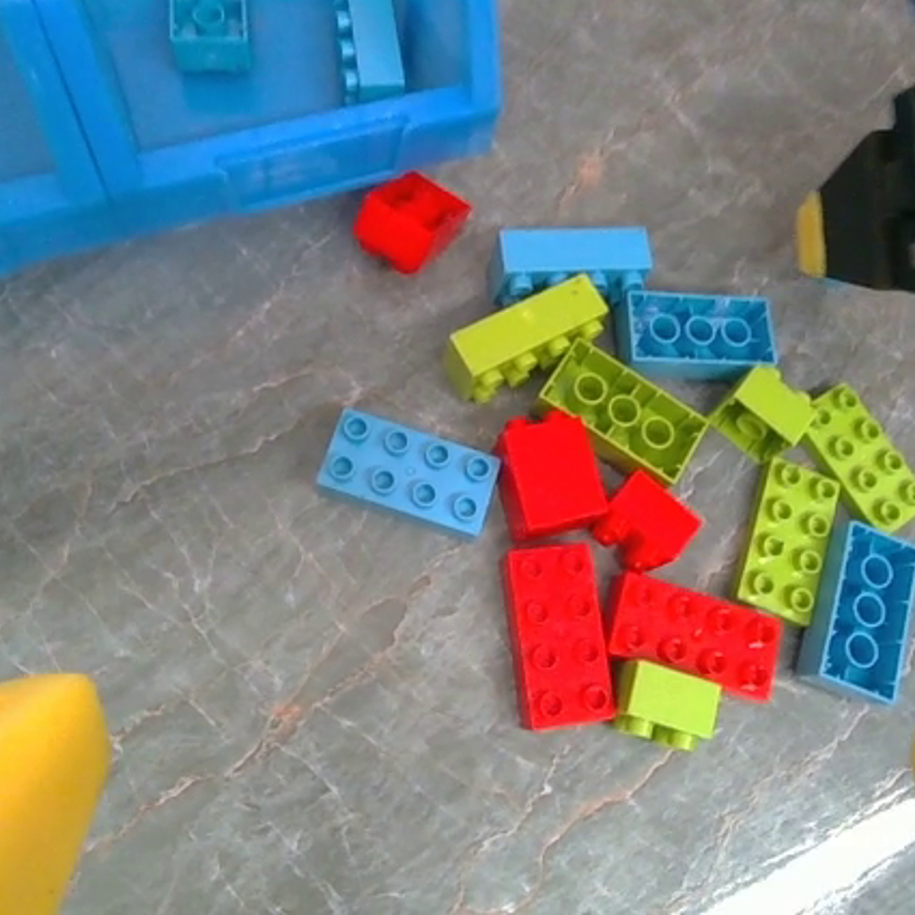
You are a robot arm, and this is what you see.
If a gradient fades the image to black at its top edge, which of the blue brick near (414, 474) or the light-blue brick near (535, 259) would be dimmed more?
the light-blue brick

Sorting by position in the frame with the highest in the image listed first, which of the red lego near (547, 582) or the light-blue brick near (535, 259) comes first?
the light-blue brick

